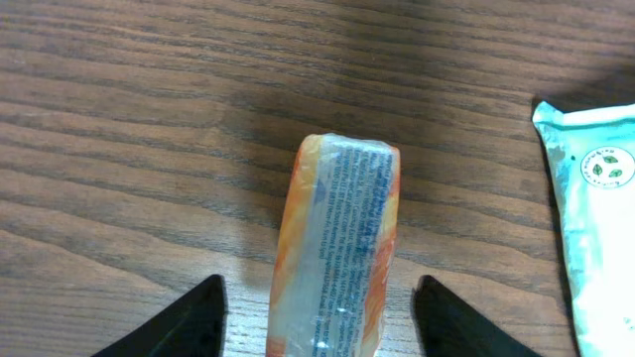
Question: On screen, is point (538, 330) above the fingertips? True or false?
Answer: False.

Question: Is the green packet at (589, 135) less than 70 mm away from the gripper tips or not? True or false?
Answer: False.

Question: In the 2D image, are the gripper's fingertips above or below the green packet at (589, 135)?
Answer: Below.

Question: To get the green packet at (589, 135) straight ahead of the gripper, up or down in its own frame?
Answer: Up.

